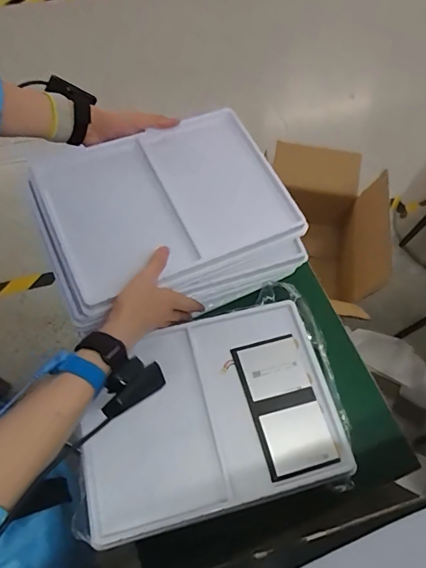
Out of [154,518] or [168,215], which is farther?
[168,215]

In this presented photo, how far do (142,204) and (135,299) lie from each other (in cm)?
16.3

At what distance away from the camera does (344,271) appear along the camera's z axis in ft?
3.507

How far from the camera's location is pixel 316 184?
121.3 centimetres

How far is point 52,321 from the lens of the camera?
1141mm

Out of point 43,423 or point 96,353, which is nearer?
point 43,423

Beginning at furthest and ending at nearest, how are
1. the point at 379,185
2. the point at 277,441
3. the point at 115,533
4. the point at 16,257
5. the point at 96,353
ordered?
the point at 16,257 > the point at 379,185 > the point at 277,441 > the point at 115,533 > the point at 96,353

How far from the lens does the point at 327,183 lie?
120.2 cm

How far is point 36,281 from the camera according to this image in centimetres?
118.5

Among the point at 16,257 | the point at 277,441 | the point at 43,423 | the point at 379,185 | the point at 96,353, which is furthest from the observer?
the point at 16,257

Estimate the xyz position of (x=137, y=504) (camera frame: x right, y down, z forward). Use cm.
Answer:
(-8.9, 26.0, 48.6)

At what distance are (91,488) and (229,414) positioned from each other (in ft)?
0.616

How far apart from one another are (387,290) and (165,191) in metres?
0.935

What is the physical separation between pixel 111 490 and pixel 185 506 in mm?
91

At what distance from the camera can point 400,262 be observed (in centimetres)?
126.8

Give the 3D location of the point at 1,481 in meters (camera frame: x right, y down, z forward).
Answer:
(-0.164, 0.154, 0.321)

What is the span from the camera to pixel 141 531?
0.471 metres

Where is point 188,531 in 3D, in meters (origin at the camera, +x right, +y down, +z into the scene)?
(-0.030, 0.301, 0.503)

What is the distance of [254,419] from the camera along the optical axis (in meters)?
0.536

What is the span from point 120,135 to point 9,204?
2.530 ft

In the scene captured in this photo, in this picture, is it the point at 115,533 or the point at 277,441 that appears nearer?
the point at 115,533

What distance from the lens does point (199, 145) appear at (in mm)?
619

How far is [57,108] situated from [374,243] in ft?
2.500
